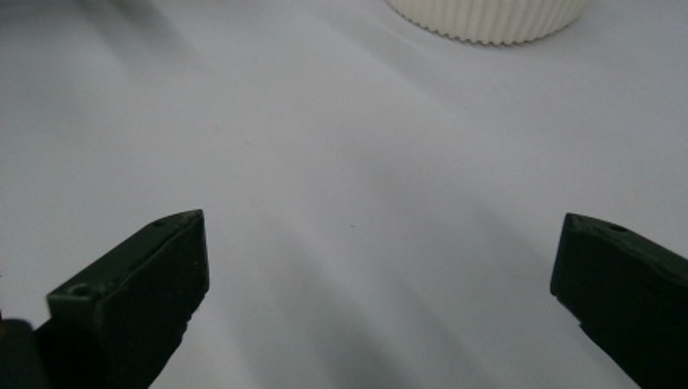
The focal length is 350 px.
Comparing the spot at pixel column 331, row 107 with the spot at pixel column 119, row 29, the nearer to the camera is the spot at pixel column 331, row 107.
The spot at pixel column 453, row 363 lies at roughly 0.128 m from the camera.
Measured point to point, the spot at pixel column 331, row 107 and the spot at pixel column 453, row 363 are 0.145 m apart.
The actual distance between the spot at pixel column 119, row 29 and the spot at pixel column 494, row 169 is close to 0.296 m.
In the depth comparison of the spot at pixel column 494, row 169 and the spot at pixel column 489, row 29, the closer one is the spot at pixel column 494, row 169.
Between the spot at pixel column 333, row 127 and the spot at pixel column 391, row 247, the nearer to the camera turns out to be the spot at pixel column 391, row 247.
